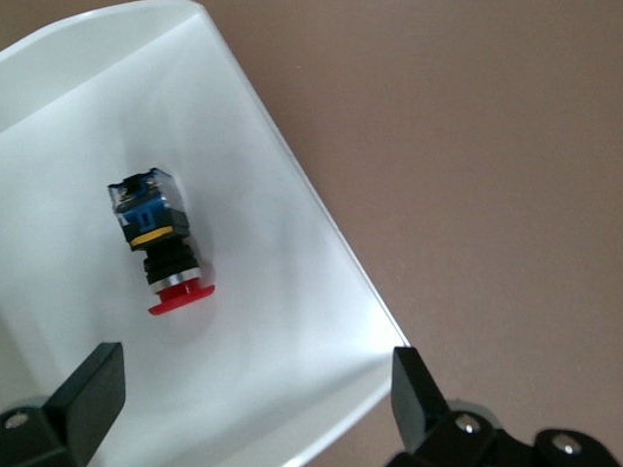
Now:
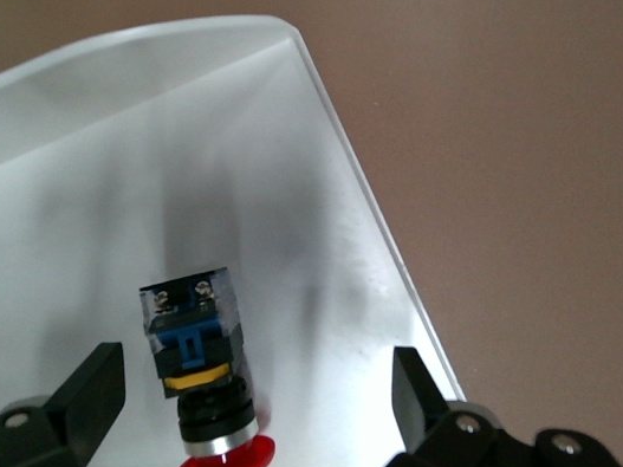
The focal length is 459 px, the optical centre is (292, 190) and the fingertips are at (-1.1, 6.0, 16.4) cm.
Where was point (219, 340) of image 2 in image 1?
[163, 211]
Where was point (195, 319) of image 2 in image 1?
[146, 200]
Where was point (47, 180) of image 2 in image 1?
[36, 139]
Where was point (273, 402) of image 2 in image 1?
[215, 263]
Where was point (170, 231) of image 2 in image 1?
[129, 155]
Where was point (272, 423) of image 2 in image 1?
[216, 279]
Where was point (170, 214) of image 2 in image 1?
[128, 144]
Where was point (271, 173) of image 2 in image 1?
[196, 108]
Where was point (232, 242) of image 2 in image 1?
[173, 158]
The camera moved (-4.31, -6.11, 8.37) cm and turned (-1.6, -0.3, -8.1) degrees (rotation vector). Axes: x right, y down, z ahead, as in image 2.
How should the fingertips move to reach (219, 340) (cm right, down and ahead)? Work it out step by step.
In image 1: (163, 211)
Lens distortion: small
Corrected for the turn = (163, 211) rotated by (1.6, 0.3, 8.1) degrees = (165, 180)
Disparity in y = 180 - 340 = -160 px
Pixels from centre = 180 - 190 = -10 px
Depth = (focal length * move down - pixels from centre * move ahead) / disparity = (459 * (-6.11) - (-10) * 8.37) / (-160) = (-2804.49 - (-83.7)) / (-160) = -2720.79 / (-160) = 17.0 cm
Right of the camera = (x - centre x) * depth / focal length = (219 - 292) * 17.0 / 459 = -2.7 cm
Down from the camera = (y - centre y) * depth / focal length = (340 - 190) * 17.0 / 459 = 5.6 cm
From the fingertips = (right, down, depth) - fingertips = (-2.7, 5.6, 17.0) - (-1.1, 6.0, 16.4) = (-1.6, -0.4, 0.6) cm
Between the fingers? maybe
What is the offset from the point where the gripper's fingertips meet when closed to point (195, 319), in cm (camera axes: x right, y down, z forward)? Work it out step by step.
In image 1: (146, 200)
Lens distortion: small
Corrected for the turn = (146, 200) rotated by (1.6, 0.3, 8.1) degrees = (150, 167)
Disparity in y = 167 - 319 = -152 px
Pixels from centre = 167 - 190 = -23 px
Depth = (focal length * move down - pixels from centre * move ahead) / disparity = (459 * (-6.11) - (-23) * 8.37) / (-152) = (-2804.49 - (-192.51)) / (-152) = -2611.98 / (-152) = 17.2 cm
Right of the camera = (x - centre x) * depth / focal length = (195 - 292) * 17.2 / 459 = -3.6 cm
Down from the camera = (y - centre y) * depth / focal length = (319 - 190) * 17.2 / 459 = 4.8 cm
From the fingertips = (right, down, depth) - fingertips = (-3.6, 4.8, 17.2) - (-1.1, 6.0, 16.4) = (-2.5, -1.2, 0.8) cm
Between the fingers? maybe
